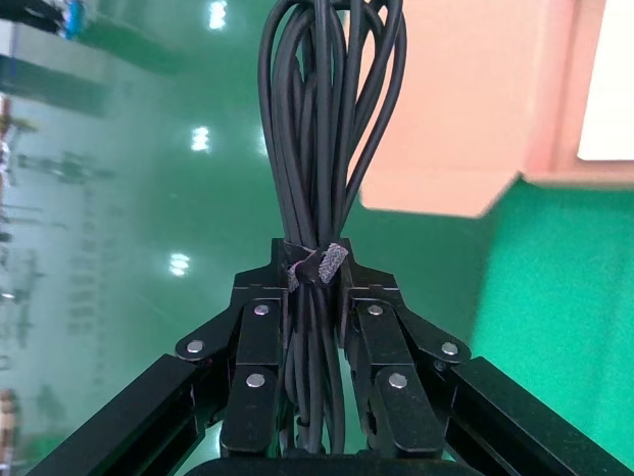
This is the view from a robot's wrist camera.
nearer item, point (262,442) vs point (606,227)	Point (262,442).
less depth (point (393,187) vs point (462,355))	Point (462,355).
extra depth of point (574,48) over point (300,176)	10 in.
